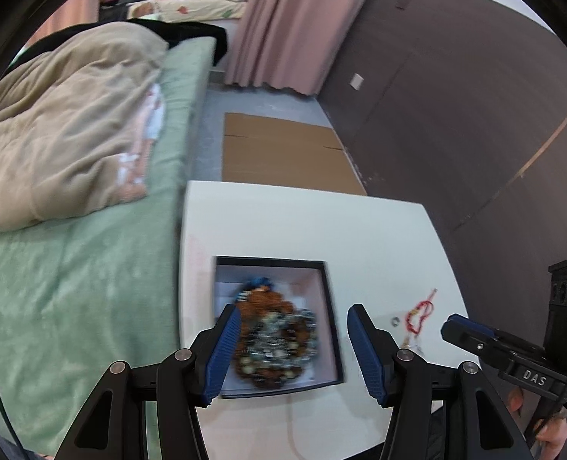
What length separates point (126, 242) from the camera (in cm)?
23.0

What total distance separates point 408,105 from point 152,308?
3.655ft

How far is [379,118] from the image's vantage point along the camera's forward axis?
101.1 centimetres

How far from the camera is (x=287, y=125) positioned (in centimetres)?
129.0

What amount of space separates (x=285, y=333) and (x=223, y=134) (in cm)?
110.6

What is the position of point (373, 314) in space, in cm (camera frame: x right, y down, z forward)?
(11.5, 10.6, 26.8)

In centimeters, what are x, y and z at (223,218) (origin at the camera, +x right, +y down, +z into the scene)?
(-7.4, -1.4, 28.4)

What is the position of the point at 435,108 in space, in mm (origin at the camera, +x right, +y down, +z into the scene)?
(582, -493, 686)

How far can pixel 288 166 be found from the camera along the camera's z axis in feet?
3.530

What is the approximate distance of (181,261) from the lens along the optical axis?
238mm

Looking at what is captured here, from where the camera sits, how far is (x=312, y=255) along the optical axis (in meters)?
0.291

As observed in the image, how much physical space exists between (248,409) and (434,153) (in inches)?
37.00

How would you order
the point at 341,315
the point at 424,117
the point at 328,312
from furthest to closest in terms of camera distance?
the point at 424,117 → the point at 341,315 → the point at 328,312

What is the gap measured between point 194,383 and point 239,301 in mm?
140

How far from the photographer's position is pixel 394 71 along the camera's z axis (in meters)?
0.864

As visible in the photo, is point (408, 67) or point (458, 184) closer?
point (458, 184)

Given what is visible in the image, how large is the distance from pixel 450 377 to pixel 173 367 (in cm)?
9.9

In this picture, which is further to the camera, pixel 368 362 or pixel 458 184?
pixel 458 184

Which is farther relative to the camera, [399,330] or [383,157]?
[383,157]

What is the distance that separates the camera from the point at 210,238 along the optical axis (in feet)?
0.864

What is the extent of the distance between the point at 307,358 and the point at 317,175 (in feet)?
3.236

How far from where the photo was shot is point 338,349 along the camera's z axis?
0.180 meters

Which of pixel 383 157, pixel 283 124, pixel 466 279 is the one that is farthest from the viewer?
pixel 283 124
